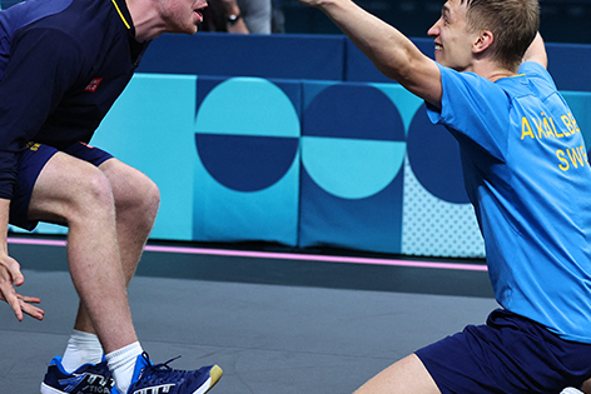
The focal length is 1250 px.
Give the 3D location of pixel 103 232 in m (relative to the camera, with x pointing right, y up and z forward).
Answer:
(-0.61, -0.11, 4.02)

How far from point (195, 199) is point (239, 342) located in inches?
87.9

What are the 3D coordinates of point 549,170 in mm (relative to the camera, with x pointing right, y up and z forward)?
(782, 80, 3827)

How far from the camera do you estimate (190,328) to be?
18.6 ft

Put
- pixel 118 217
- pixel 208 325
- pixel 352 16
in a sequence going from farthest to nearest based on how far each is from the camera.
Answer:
pixel 208 325, pixel 118 217, pixel 352 16

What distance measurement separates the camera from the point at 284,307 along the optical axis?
20.0ft

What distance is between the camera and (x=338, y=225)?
24.2 ft

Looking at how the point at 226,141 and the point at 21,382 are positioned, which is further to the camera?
the point at 226,141

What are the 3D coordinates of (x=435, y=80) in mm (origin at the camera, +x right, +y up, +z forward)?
(405, 338, 3618)

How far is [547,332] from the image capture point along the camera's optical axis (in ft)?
12.7

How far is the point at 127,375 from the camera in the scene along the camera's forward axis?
4.04 meters

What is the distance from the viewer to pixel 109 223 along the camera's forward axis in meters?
4.04

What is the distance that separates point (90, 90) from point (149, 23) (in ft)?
0.98

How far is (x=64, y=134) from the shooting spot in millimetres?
4323

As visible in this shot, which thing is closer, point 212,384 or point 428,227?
point 212,384

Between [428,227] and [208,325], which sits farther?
[428,227]

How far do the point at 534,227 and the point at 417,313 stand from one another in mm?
2211

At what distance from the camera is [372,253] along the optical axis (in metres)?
7.36

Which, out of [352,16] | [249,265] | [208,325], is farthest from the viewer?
[249,265]

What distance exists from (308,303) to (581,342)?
2.46 m

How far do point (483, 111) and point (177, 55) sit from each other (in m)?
6.52

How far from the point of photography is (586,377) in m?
3.95

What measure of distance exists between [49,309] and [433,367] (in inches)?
102
